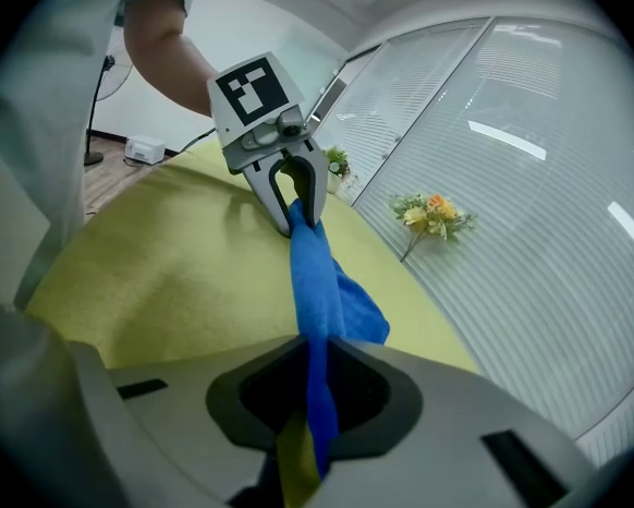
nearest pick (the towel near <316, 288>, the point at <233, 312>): The point at <233, 312>
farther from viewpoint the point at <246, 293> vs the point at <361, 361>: The point at <246, 293>
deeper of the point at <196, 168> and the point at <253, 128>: The point at <196, 168>
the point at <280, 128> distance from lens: 14.5 cm
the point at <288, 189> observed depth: 38.6 cm
